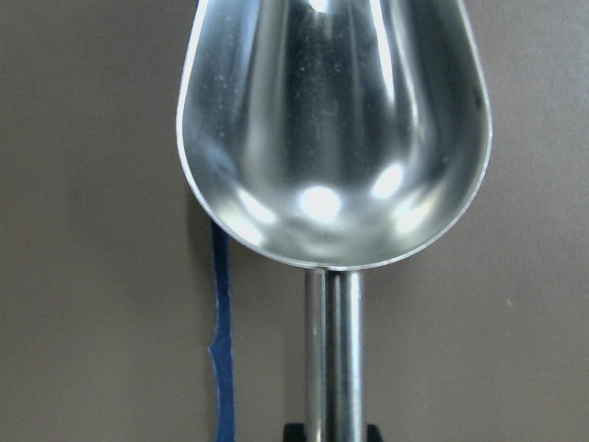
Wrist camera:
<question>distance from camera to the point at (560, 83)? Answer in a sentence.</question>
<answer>In this image, the depth of the point at (560, 83) is roughly 182 millimetres.</answer>
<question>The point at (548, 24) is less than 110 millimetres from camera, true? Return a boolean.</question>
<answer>False</answer>
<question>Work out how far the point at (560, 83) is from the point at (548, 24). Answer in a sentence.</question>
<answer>A straight line from the point at (560, 83) to the point at (548, 24) would be 26 millimetres long.</answer>
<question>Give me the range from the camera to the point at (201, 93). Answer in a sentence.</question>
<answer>The image puts the point at (201, 93) at a depth of 140 millimetres.</answer>
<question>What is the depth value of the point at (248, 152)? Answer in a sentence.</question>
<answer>From where the picture was taken, the point at (248, 152) is about 145 millimetres away.</answer>
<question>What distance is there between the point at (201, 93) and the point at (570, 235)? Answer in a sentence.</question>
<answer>Taking depth into account, the point at (201, 93) and the point at (570, 235) are 163 millimetres apart.</answer>
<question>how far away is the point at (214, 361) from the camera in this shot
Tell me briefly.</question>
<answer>The camera depth at the point at (214, 361) is 178 millimetres.</answer>
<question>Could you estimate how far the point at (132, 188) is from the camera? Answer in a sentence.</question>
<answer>The estimated depth of the point at (132, 188) from the camera is 175 millimetres.</answer>
